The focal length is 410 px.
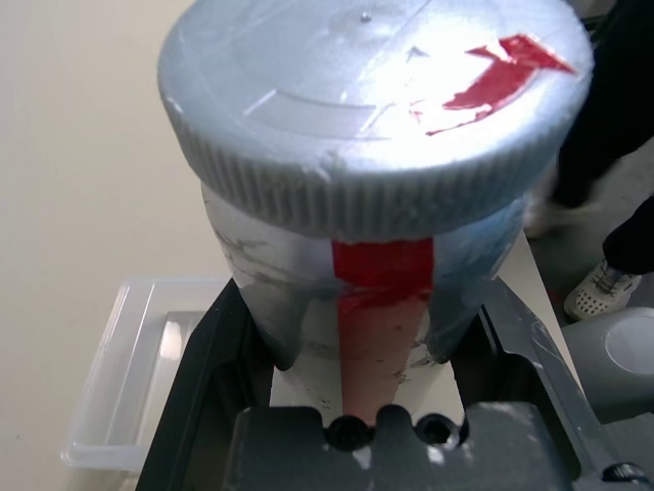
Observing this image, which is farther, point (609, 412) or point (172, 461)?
point (609, 412)

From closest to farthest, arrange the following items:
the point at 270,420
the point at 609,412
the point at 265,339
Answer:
the point at 270,420, the point at 265,339, the point at 609,412

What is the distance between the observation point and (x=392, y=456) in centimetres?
5.7

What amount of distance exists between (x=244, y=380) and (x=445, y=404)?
0.446 ft

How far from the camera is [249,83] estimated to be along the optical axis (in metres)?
0.050

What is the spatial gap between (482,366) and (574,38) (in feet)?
0.198

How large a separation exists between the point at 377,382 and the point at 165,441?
0.138 ft

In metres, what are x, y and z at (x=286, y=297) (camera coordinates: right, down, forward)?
(-0.007, 0.008, 0.065)

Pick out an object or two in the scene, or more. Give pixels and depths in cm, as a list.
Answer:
- red strip (381, 268): 5.5 cm
- red arrow (491, 78): 4.7 cm

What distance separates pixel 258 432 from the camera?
62mm

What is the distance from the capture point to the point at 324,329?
0.228 feet

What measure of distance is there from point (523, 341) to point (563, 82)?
50mm

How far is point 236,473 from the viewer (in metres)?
0.057

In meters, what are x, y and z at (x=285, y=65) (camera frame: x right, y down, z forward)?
(-0.005, -0.023, 0.051)

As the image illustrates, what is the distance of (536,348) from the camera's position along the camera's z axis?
77 mm

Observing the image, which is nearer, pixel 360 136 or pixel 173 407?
pixel 360 136

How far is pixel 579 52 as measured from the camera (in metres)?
0.049

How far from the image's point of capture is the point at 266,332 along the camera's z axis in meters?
0.085
